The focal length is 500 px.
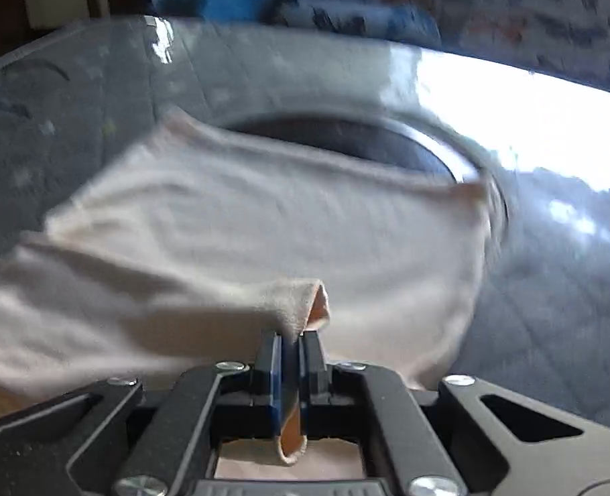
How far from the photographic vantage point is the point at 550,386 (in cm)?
23.4

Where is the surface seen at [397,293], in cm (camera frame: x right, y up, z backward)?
(5.3, -2.6, -28.5)

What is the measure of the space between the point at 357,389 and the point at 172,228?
259 mm

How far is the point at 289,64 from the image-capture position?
22.45 inches

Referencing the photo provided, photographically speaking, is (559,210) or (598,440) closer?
(598,440)

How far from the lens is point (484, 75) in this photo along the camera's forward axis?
556 mm

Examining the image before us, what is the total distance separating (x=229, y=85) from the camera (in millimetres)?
526

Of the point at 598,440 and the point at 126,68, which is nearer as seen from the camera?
the point at 598,440

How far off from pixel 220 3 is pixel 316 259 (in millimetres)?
1464

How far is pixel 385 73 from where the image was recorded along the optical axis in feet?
1.81

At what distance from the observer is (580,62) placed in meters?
1.48

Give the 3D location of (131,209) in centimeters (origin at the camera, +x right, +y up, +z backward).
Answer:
(-12.5, 2.7, -34.4)

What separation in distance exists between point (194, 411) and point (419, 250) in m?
0.26

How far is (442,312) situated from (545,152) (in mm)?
241

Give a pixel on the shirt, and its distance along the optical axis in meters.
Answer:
(234, 214), 0.345 meters

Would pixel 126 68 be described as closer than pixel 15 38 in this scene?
Yes

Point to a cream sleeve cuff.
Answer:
(297, 305)

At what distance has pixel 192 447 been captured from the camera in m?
0.07

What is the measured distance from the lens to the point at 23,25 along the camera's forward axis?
272.9 centimetres
